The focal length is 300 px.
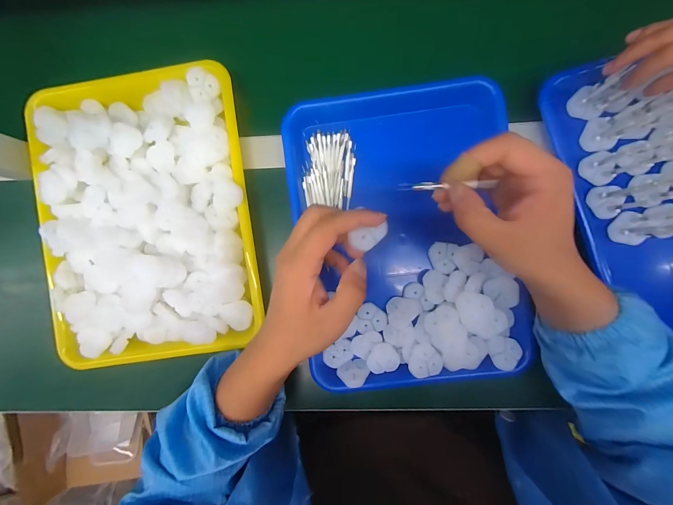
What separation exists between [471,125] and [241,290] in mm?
329

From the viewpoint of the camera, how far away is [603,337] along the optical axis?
0.245 metres

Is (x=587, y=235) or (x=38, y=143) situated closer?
(x=587, y=235)

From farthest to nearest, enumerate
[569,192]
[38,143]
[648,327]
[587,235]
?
1. [38,143]
2. [587,235]
3. [648,327]
4. [569,192]

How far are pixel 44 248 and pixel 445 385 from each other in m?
0.519

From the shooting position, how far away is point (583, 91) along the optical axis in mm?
334

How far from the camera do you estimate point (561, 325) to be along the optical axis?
0.889ft

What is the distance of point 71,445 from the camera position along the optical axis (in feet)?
2.093

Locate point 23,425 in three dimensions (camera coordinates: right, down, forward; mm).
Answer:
(-638, 353, 607)

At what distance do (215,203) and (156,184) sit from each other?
6.7 centimetres

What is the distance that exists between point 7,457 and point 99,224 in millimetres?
656

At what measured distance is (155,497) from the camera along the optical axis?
0.894 ft

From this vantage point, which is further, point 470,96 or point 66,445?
point 66,445

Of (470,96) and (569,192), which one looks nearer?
(569,192)

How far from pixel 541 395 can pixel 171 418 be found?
1.364 feet

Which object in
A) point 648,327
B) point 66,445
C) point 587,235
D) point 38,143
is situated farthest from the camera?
point 66,445

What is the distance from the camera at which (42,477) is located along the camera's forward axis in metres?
0.612

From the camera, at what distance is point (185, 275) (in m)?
0.341

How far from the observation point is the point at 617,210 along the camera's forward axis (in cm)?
33.0

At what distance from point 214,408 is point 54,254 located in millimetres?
269

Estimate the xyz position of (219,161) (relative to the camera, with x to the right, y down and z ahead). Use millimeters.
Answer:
(-140, -108, 355)

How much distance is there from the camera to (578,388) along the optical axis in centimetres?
27.4

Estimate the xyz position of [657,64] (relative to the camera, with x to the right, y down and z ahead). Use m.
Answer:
(0.254, -0.149, 0.236)
